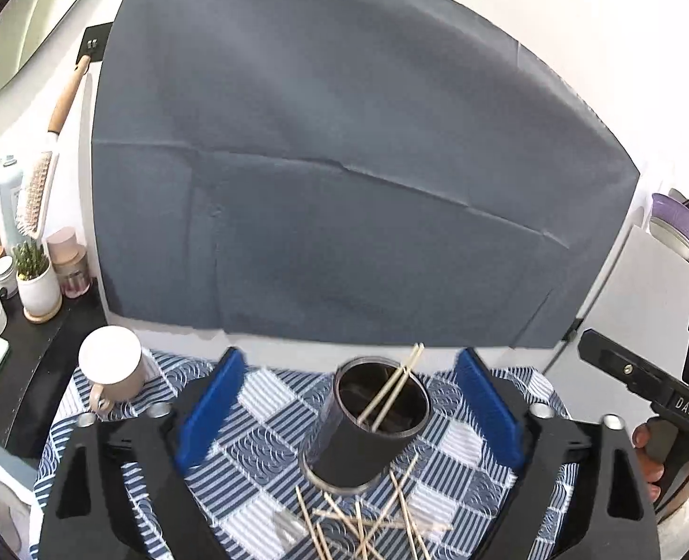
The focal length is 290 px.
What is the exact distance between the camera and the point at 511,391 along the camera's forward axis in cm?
7.9

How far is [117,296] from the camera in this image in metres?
0.406

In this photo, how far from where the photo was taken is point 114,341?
307mm

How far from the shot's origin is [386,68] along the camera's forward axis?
29.8cm

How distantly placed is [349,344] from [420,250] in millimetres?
222

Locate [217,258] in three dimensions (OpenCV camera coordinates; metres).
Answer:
(-0.190, -0.031, 0.405)

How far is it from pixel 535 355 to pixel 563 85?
741 millimetres

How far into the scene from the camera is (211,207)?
14.25 inches

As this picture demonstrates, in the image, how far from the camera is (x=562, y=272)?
0.557 metres

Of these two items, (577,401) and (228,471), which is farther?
(577,401)

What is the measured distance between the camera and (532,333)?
2.156 feet

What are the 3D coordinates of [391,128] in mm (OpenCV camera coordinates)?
(61, -200, 344)

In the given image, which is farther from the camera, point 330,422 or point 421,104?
point 421,104

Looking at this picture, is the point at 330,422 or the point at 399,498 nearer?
the point at 330,422

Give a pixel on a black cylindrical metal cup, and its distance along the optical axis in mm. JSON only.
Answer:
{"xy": [364, 430], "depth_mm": 228}

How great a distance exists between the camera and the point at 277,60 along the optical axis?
0.274 meters

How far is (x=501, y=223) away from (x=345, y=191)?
284 millimetres

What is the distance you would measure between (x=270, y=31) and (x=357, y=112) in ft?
0.525
